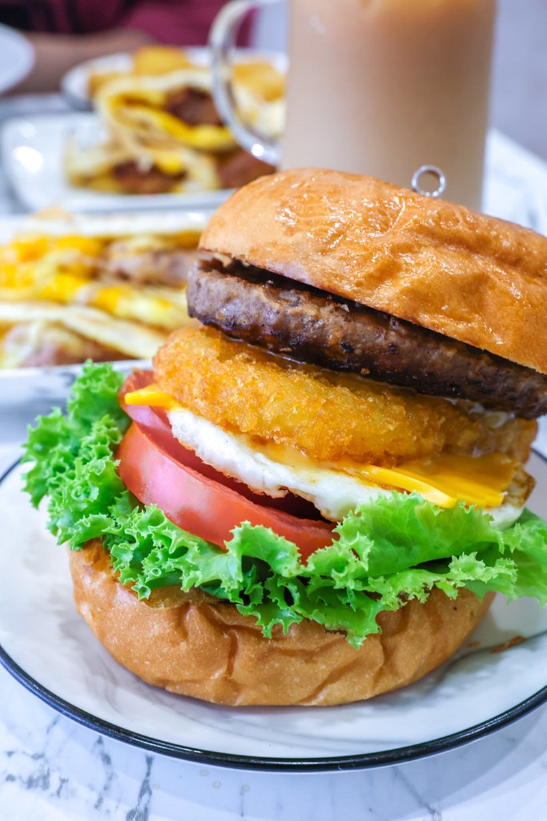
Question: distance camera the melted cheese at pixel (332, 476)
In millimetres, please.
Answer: Roughly 320 mm.

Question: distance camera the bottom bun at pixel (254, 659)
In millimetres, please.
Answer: Roughly 314 mm.

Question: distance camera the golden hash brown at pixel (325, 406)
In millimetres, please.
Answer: Roughly 319 mm.

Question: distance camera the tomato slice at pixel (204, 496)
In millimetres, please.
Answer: Roughly 317 mm.

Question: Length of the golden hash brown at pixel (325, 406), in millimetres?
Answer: I'd guess 97 mm.

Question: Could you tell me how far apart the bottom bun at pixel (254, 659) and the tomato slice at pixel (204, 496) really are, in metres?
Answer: I'd say 0.041 m.

